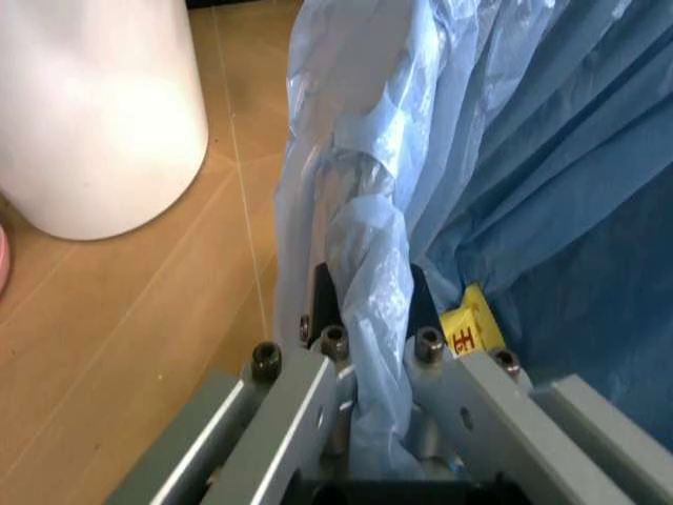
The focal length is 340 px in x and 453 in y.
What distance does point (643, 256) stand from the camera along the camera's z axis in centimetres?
18.8

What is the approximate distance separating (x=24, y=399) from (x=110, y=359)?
0.107 m

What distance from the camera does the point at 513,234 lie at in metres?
0.240

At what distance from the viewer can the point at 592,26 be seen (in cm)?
15.1

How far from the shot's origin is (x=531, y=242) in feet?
0.766

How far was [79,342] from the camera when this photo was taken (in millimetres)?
497

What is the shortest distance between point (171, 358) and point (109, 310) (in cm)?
11.9

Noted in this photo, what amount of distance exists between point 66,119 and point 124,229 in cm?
17.0

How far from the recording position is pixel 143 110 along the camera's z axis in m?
0.485

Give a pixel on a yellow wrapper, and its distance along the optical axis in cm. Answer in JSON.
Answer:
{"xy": [470, 321], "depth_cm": 27.6}

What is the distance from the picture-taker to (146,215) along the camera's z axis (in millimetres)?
577

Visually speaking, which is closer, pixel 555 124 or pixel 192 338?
pixel 555 124

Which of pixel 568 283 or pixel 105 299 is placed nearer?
pixel 568 283

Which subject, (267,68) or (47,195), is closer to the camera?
(47,195)

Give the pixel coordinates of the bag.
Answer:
[368,274]

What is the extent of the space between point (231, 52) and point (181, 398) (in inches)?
24.07

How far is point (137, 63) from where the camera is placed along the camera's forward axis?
44.6 cm

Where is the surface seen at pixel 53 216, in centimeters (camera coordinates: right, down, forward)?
(-43.4, -4.5, 52.4)

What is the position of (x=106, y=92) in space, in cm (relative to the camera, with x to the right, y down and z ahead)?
(-29.1, -15.7, 43.5)
